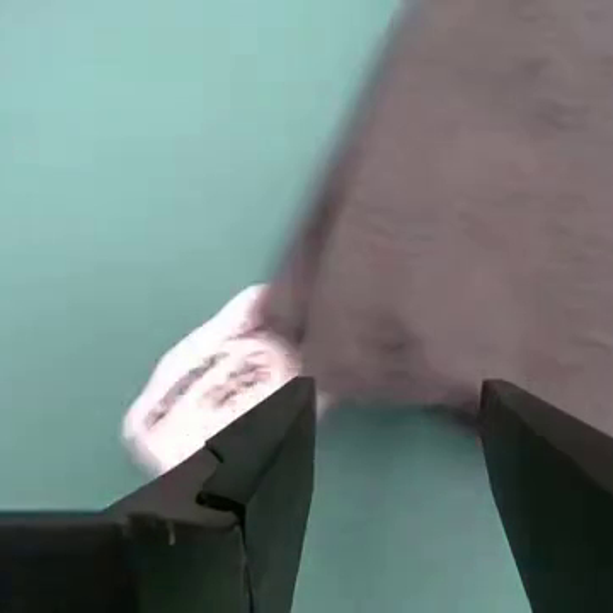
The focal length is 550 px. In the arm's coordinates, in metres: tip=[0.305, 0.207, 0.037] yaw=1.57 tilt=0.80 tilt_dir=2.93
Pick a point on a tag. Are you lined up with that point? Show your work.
Tag: pixel (205, 395)
Where the gripper would land, going straight down: (340, 443)
Gap right in the image ~ -0.037 m
Gap up in the image ~ 0.009 m
Image right, in the arm's axes = (cos(yaw), sin(yaw)) = (cos(1.57), sin(1.57)) = (0.001, 1.000)
Image up, in the arm's axes = (-sin(yaw), cos(yaw)) = (-1.000, 0.001)
Move = gap right * image right + gap up * image up = -0.037 * (0.001, 1.000) + 0.009 * (-1.000, 0.001) = (-0.009, -0.037) m
New position = tip + move = (0.305, 0.207) + (-0.009, -0.037) = (0.296, 0.170) m
Length of the move = sqrt((-0.009)**2 + (-0.037)**2) = 0.038 m
Lined up (within 0.02 m)? 0.038 >= 0.02, so no
